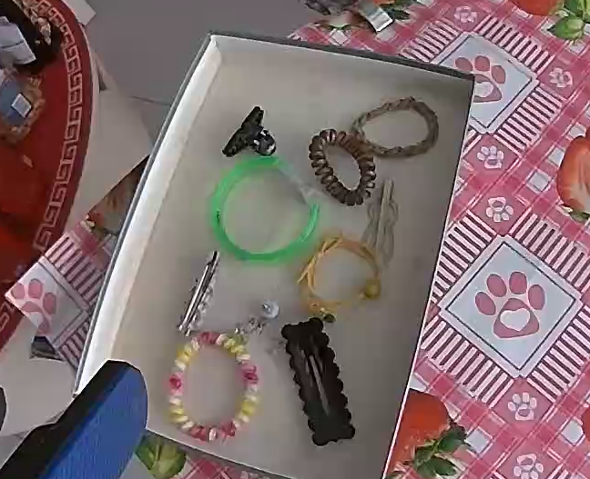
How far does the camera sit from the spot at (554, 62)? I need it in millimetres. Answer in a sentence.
From the lens, the spot at (554, 62) is about 395 millimetres away.

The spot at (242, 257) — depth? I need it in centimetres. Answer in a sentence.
The range from the camera to the spot at (242, 257) is 37.5 centimetres.

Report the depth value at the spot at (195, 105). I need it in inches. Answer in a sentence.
The distance between the lens and the spot at (195, 105) is 16.8 inches.

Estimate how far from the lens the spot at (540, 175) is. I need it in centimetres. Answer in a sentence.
The estimated depth of the spot at (540, 175) from the camera is 37.1 centimetres.

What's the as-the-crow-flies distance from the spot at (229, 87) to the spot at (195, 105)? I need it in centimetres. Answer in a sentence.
Taking depth into account, the spot at (229, 87) and the spot at (195, 105) are 3.2 centimetres apart.

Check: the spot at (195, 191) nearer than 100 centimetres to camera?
Yes.

